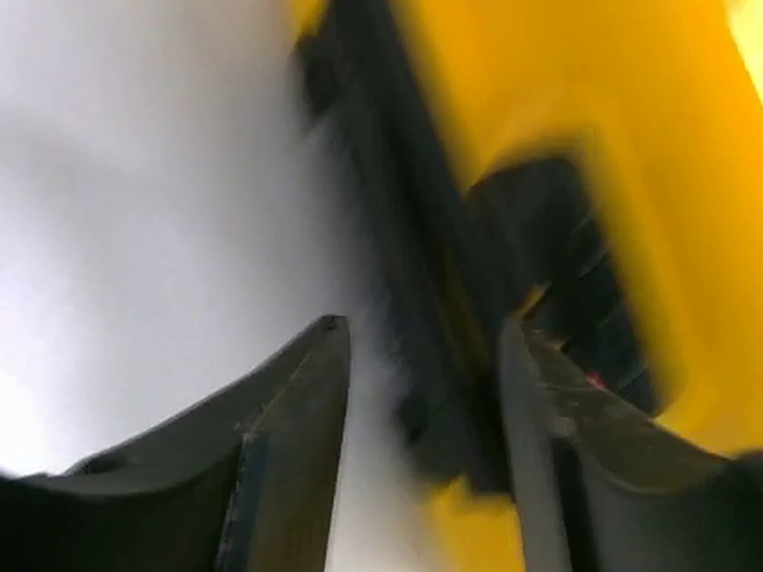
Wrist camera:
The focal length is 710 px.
(1) Along the gripper's pointing direction, would the black side handle at [567, 269] lie beyond a 2 centimetres advance?
Solution: Yep
(2) Q: lateral offset of the black side handle at [567, 269] from the end effector's fingertips.
Solution: Measured left/right from the fingertips, the black side handle at [567, 269] sits 3.8 centimetres right.
(3) The luggage at [648, 46]: left or right of the hand?
Solution: With the gripper as reference, the luggage at [648, 46] sits to the right.
(4) Advance the TCP 14 centimetres along its approach direction: would it remain short of the luggage at [648, 46]?
Solution: Nope
